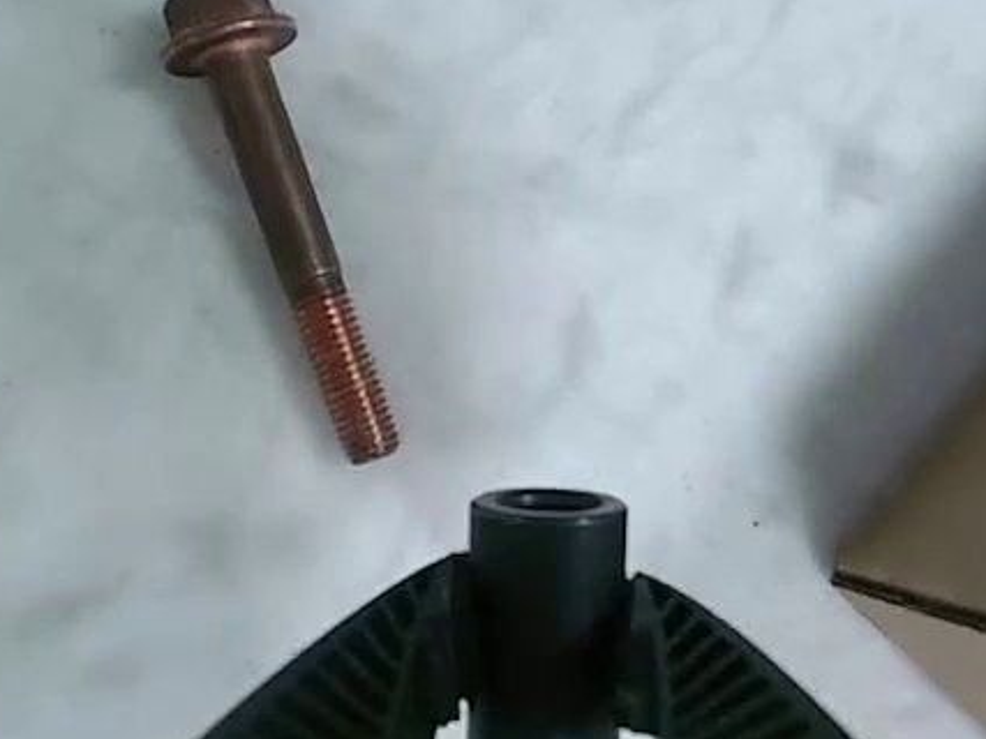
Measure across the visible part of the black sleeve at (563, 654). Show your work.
Physical span: about 1.7 cm
Edges: (480, 654), (623, 655)
Span in pixels = sqrt((623 - 480)^2 + (655 - 654)^2) = 143 px
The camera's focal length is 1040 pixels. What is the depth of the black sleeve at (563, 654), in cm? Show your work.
Depth = focal length * physical span / span in pixels = 1040 * 1.7 / 143 = 12.4 cm
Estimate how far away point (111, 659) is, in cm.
15.7
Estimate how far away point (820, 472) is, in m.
0.180
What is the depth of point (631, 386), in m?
0.173
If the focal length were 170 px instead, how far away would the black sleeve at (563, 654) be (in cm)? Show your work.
Depth = focal length * physical span / span in pixels = 170 * 1.7 / 143 = 2.0 cm
